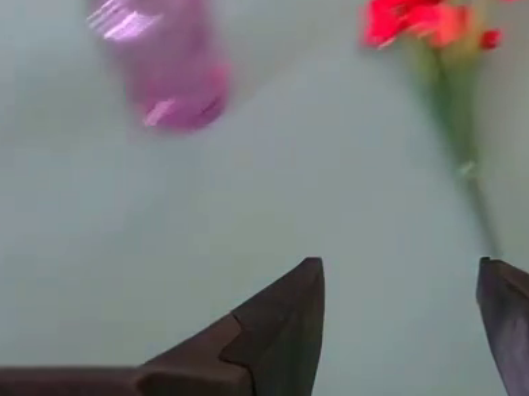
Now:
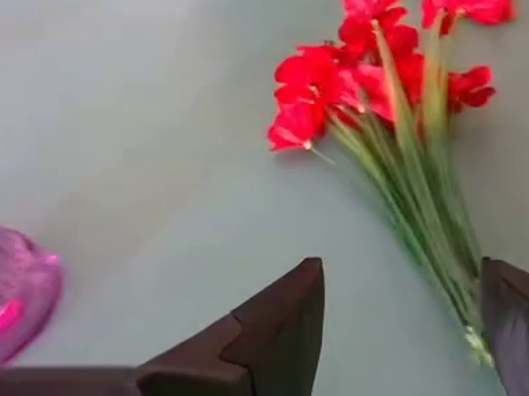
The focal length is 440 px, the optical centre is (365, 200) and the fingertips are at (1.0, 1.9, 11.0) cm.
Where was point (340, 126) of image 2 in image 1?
[410, 41]
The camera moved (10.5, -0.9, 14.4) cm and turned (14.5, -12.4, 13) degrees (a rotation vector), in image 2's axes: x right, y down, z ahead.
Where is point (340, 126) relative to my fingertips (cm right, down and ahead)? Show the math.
In image 1: (410, 41)
Lens distortion: small
With the camera's turn undone = (410, 41) rotated by (-14.5, 12.4, -13) degrees = (479, 138)
Shift in x = 479 − 340 = 139 px
Pixels from centre = 479 − 365 = 114 px
Depth = (focal length × move right − pixels from centre × move ahead) ÷ shift = (440 × 10.5 − 114 × 14.4) ÷ 139 = (4620 − 1641.6) ÷ 139 = 2978.4 ÷ 139 = 21.4 cm
Right of the camera = (x − centre x) × depth ÷ focal length = (340 − 365) × 21.4 ÷ 440 = -1.2 cm
Down from the camera = (y − centre y) × depth ÷ focal length = (126 − 200) × 21.4 ÷ 440 = -3.6 cm
From the fingertips = (right, down, depth) − fingertips = (-1.2, -3.6, 21.4) − (1.0, 1.9, 11.0) = (-2.2, -5.5, 10.4) cm
Between the fingers? no
